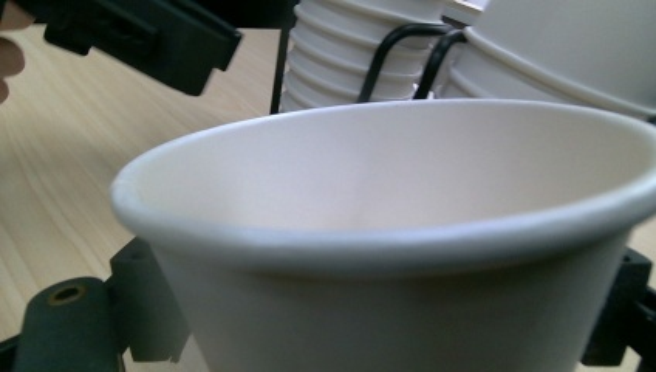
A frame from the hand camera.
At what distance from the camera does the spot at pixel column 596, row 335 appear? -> ~7.5 centimeters
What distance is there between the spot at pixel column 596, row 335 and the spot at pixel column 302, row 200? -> ~7.8 centimeters
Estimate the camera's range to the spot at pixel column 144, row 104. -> ~28.7 centimeters
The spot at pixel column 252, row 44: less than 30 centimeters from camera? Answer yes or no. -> no
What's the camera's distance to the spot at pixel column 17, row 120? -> ~22.9 centimeters
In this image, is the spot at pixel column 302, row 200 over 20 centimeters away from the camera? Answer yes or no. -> no
